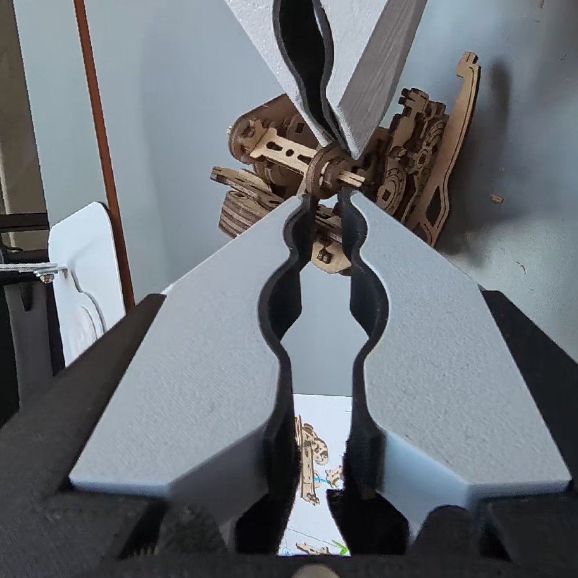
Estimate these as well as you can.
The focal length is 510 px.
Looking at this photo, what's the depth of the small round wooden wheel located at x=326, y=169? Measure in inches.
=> 5.5 inches
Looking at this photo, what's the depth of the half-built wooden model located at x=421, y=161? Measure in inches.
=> 6.3 inches
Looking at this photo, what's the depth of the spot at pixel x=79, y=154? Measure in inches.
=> 17.9 inches
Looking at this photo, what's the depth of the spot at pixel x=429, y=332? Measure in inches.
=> 3.4 inches
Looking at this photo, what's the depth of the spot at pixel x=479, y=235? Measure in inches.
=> 6.8 inches
